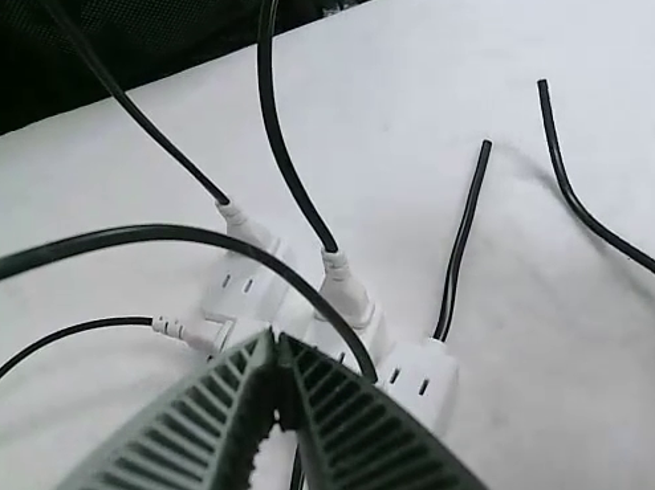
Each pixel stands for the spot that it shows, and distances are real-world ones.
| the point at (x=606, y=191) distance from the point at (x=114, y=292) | 214 millimeters |
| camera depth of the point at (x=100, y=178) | 306 millimeters |
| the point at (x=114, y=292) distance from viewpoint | 265 millimeters |
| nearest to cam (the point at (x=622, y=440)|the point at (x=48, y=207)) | the point at (x=622, y=440) |
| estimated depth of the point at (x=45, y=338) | 250 millimeters |
